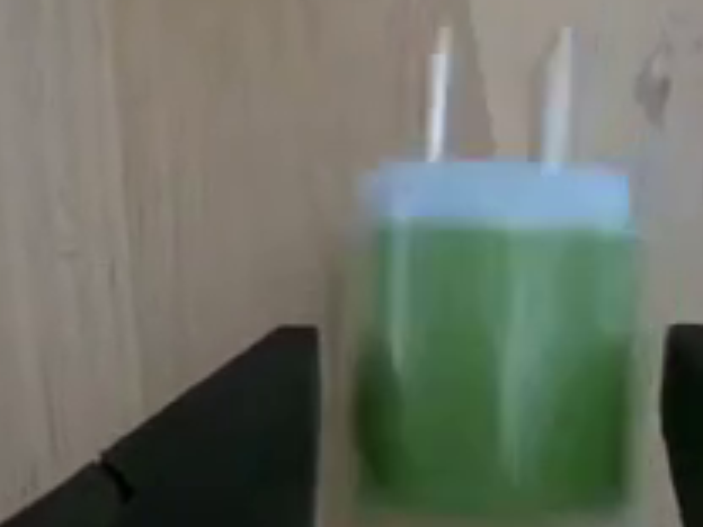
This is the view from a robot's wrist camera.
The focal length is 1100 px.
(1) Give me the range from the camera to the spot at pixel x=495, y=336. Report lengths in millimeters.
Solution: 111
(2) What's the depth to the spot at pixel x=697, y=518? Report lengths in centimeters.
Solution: 9.7
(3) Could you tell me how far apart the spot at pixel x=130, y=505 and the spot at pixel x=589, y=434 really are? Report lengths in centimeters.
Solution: 5.8
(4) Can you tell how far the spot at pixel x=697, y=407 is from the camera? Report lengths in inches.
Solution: 3.8
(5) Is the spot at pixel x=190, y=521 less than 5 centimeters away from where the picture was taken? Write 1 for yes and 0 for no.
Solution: 0
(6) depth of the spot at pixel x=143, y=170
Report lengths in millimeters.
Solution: 136
